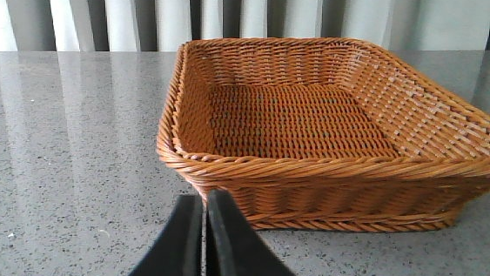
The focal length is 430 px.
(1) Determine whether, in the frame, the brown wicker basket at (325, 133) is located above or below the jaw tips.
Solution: Above.
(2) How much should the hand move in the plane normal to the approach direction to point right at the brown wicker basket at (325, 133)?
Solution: 118 mm right and 96 mm down.
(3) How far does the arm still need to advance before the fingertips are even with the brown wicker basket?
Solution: 298 mm.
